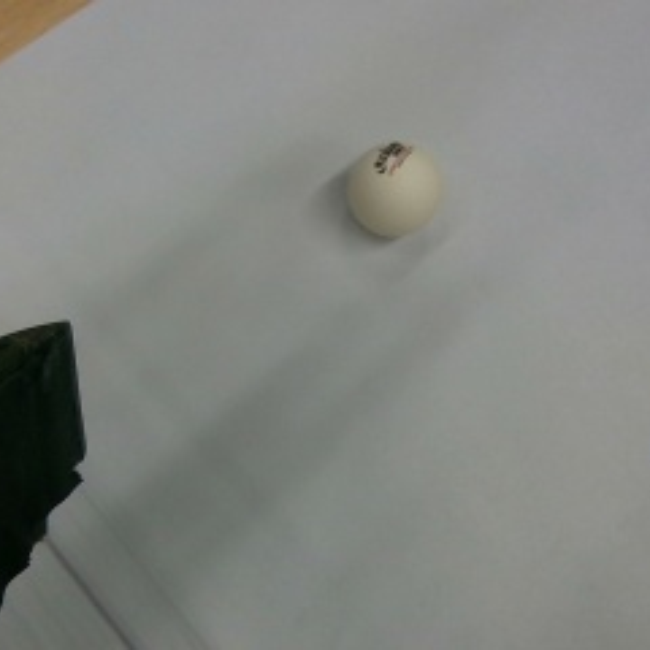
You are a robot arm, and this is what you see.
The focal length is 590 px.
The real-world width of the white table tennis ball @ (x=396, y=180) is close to 37mm.
